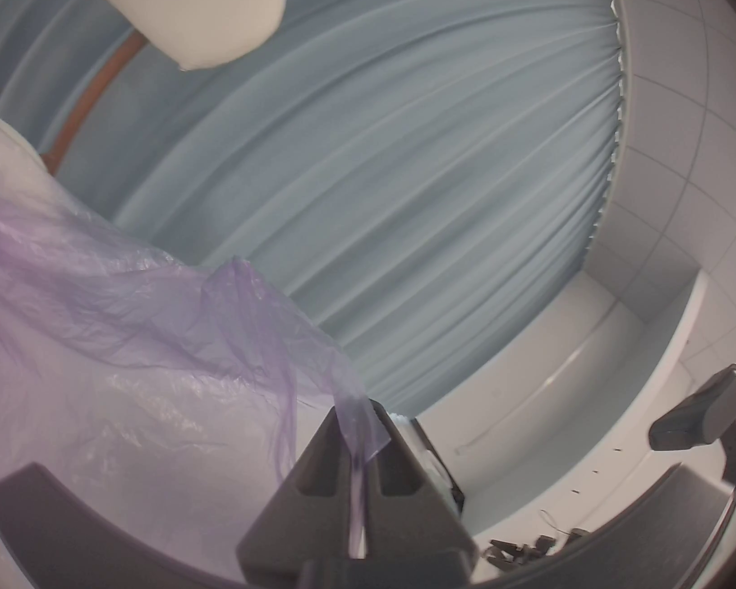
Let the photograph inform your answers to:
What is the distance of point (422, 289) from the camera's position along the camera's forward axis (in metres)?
0.920

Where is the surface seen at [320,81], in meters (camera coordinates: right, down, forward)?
(-0.089, -0.427, 0.355)

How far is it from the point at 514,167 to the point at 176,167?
0.971 m

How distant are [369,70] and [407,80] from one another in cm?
8.4

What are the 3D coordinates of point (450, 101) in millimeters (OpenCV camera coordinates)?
(213, -471, 456)

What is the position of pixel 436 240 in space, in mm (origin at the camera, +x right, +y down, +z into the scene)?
(250, -193, 817)

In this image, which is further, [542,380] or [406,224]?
[542,380]

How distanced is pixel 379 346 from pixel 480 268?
1.917 feet

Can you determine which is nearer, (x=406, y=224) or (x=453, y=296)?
(x=406, y=224)

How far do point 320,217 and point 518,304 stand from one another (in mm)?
1712

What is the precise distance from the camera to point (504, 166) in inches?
26.47

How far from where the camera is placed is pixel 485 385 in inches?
86.86

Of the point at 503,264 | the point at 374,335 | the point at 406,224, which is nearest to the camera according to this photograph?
the point at 406,224

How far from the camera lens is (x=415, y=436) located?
217.3 centimetres

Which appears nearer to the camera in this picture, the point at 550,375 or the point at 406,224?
the point at 406,224

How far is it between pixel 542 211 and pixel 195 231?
1.415 metres

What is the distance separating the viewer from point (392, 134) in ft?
1.502

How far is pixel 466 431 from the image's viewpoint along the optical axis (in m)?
2.123

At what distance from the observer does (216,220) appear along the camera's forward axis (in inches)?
16.04

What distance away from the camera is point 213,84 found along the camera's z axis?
0.812ft

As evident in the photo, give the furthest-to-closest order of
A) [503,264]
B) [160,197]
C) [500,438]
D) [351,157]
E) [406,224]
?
[500,438] → [503,264] → [406,224] → [351,157] → [160,197]

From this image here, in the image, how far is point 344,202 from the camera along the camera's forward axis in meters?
0.534

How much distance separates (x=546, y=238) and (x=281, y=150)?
1486mm
